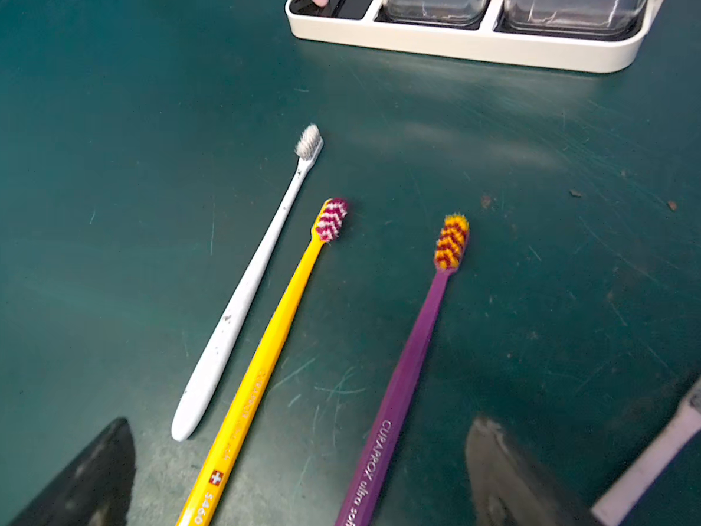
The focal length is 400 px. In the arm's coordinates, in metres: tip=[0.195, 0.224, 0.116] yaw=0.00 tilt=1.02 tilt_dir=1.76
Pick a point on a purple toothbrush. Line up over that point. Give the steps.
Purple toothbrush: pixel (405, 377)
Where the gripper would land: (360, 456)
Offset right in the image ~ 0.023 m
Offset up in the image ~ 0.030 m
Image right, in the arm's axes = (cos(yaw), sin(yaw)) = (cos(0.00), sin(0.00)) = (1.000, 0.000)
Image up, in the arm's axes = (-sin(yaw), cos(yaw)) = (0.000, 1.000)
Move = offset right * image right + offset up * image up = 0.023 * (1.000, 0.000) + 0.030 * (0.000, 1.000) = (0.023, 0.030) m
Goal = tip + move = (0.195, 0.224) + (0.023, 0.030) = (0.218, 0.254) m
Length of the move = sqrt(0.023**2 + 0.030**2) = 0.038 m
Lined up already (within 0.02 m)? 0.038 >= 0.02, so no
